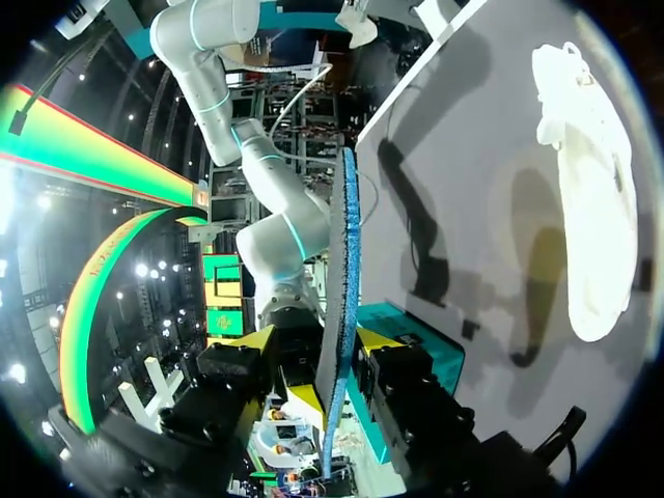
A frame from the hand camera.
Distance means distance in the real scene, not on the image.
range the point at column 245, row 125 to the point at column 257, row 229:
344 millimeters
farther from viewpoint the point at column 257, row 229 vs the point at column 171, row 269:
The point at column 171, row 269
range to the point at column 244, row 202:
2210 millimeters
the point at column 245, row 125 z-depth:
490 millimeters
